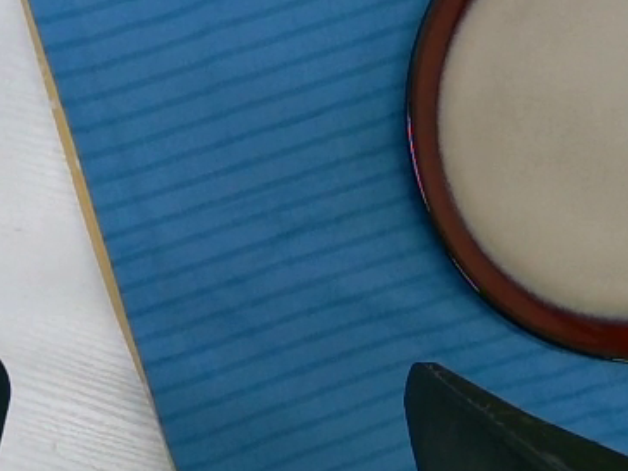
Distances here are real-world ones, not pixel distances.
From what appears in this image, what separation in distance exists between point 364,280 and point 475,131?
0.077 m

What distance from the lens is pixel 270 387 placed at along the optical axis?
0.936 feet

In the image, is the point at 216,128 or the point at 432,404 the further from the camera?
the point at 216,128

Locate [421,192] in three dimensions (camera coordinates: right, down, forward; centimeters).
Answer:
(4.3, -1.7, 28.4)

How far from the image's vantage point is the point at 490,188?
0.975 feet

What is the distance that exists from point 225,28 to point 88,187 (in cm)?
8.8

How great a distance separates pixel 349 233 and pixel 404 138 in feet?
0.152

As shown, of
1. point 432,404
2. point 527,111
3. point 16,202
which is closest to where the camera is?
point 432,404

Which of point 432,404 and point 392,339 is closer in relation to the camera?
point 432,404

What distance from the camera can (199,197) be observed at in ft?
0.935

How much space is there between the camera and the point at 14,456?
0.908ft

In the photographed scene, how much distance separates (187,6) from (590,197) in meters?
0.188

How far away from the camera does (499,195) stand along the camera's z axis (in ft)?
0.977

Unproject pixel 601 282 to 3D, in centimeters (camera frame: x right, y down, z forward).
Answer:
(12.1, 2.1, 30.2)

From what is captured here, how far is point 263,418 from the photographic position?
0.932 ft

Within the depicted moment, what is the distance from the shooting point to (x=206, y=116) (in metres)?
0.286

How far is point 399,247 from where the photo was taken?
0.295m

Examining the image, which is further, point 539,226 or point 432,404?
point 539,226

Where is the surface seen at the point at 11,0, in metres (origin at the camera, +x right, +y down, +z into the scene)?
(-0.129, -0.100, 0.282)

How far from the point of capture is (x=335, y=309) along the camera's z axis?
0.290m

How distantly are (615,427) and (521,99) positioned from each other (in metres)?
0.147

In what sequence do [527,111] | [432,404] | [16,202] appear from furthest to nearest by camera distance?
1. [527,111]
2. [16,202]
3. [432,404]

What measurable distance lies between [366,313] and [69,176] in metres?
0.140
